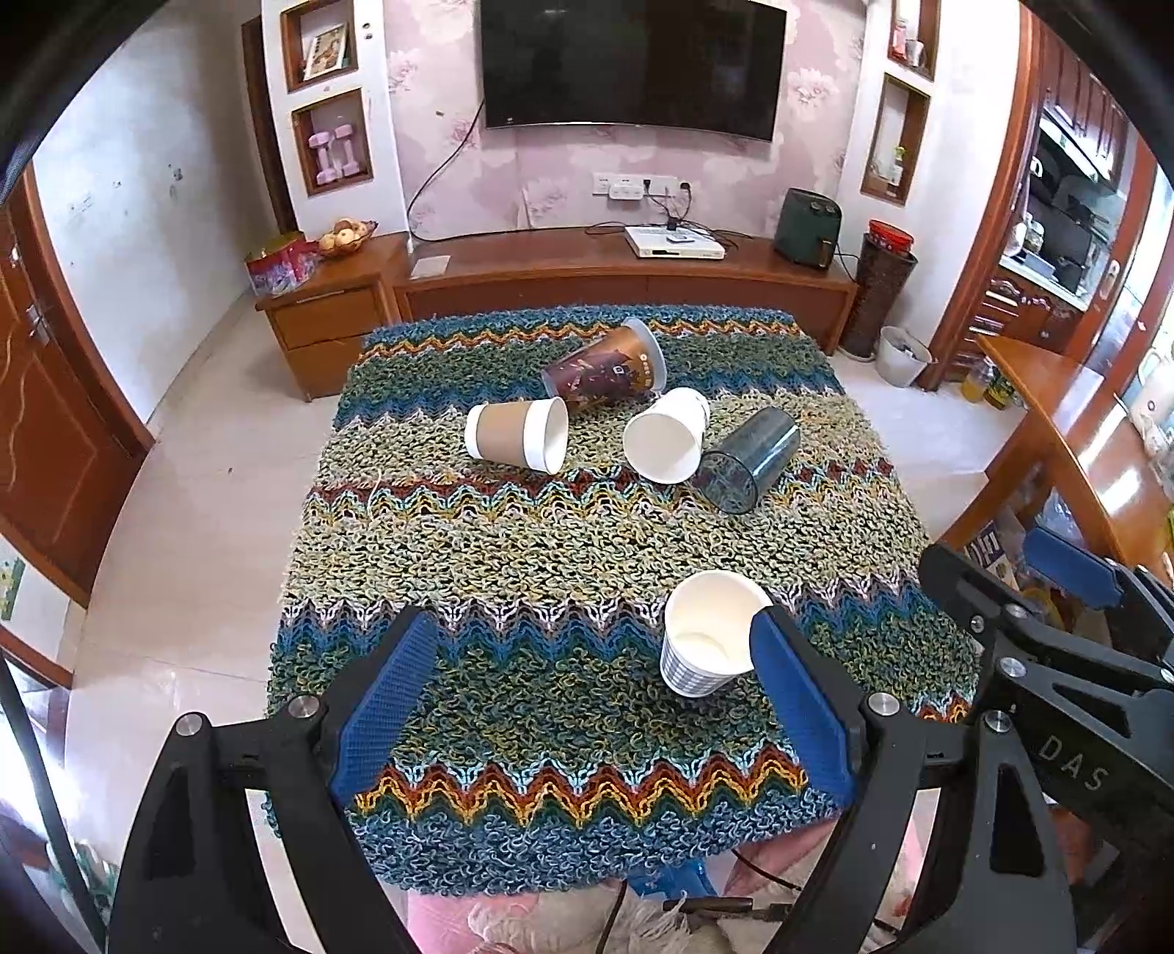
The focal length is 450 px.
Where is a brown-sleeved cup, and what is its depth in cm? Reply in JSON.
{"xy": [519, 432], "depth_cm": 39.3}
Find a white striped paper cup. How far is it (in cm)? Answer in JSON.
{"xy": [711, 607], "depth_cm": 31.1}
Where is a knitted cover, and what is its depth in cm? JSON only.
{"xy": [548, 763], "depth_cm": 28.2}
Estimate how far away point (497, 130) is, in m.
1.244
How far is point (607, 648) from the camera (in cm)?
33.8
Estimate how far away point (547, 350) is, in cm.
56.5
